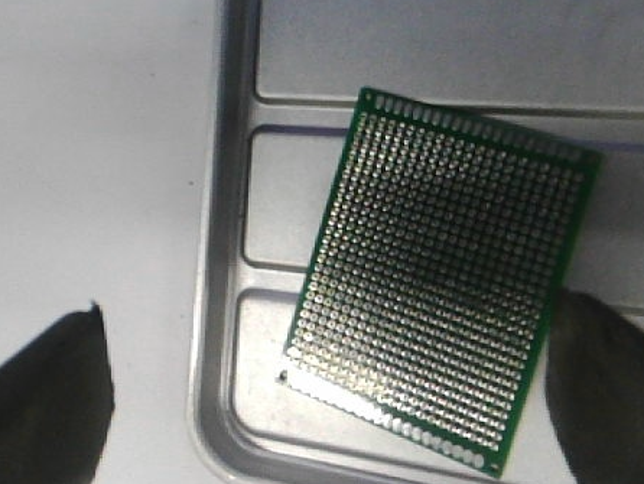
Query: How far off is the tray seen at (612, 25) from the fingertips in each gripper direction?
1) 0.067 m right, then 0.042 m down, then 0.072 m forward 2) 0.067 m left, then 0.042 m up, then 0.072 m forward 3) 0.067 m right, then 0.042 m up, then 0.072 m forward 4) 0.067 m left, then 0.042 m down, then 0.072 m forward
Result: 3) 0.067 m right, then 0.042 m up, then 0.072 m forward
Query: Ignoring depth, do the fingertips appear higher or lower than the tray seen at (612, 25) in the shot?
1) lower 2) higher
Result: 1) lower
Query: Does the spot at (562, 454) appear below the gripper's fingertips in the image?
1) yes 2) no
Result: 1) yes
